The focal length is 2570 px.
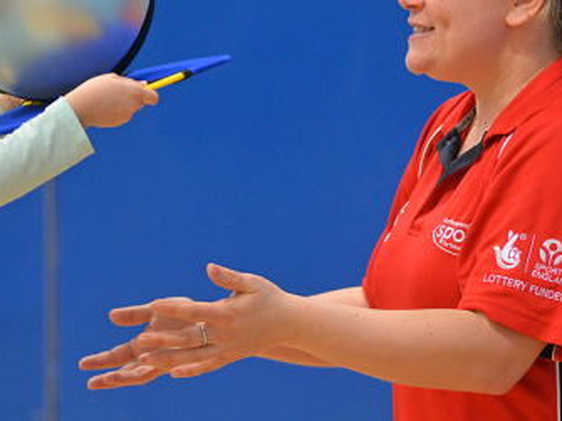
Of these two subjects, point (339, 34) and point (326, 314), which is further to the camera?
point (339, 34)

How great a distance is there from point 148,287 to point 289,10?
936 mm

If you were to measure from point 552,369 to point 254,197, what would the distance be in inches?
196

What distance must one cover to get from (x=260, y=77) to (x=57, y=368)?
108 cm

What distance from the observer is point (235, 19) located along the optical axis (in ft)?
25.2

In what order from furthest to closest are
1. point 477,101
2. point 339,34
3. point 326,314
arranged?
point 339,34
point 477,101
point 326,314

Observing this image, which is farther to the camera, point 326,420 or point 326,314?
point 326,420

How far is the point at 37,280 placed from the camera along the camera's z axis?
25.6 feet

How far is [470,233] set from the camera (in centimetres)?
276

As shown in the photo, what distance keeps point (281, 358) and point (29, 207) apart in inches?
181

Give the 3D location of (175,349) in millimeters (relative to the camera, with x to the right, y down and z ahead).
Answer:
(-105, 139, 2567)

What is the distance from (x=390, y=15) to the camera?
7.59 m

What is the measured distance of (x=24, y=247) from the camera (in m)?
7.80

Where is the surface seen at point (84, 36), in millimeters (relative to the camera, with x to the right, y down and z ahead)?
(-226, -201, 2962)

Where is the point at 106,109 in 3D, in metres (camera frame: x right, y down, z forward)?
(-0.20, -0.11, 2.92)

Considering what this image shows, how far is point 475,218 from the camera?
2.74 metres

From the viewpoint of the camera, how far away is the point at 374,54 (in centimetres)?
761

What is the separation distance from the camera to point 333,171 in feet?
25.2

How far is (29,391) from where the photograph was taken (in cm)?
783

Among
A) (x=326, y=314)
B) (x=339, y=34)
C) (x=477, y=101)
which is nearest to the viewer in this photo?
(x=326, y=314)

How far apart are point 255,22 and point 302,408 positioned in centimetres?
116

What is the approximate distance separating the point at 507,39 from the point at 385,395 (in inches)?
184

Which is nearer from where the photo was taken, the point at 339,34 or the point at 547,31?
the point at 547,31
